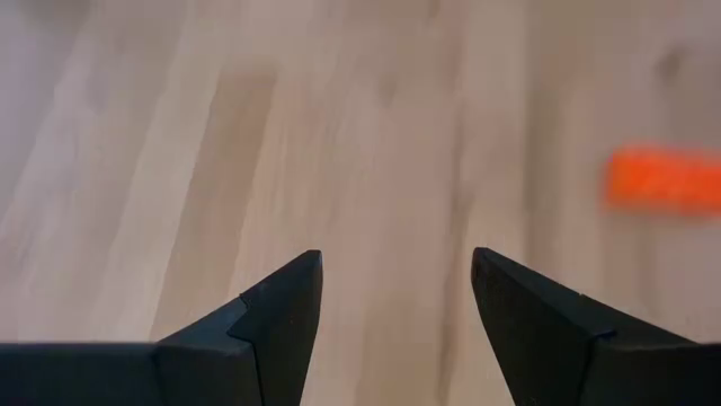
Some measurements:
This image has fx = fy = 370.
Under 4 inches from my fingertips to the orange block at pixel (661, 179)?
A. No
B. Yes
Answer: A
